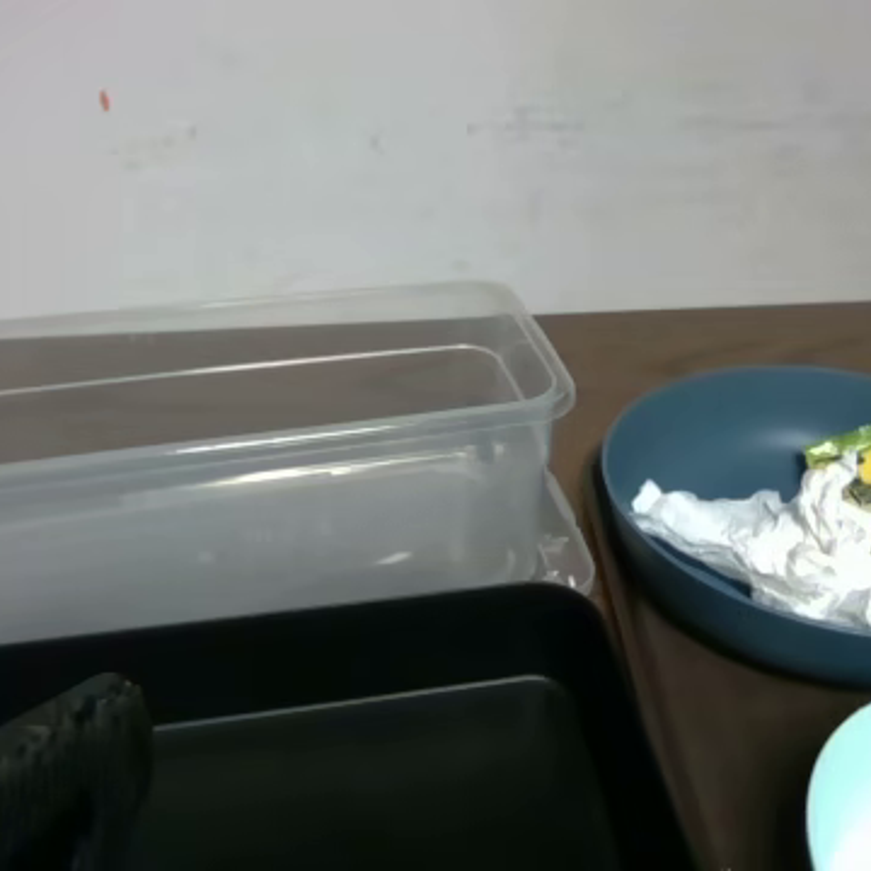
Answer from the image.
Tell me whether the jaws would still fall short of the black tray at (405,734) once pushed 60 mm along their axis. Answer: yes
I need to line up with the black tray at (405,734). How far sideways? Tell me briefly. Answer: Should be 38 mm left.
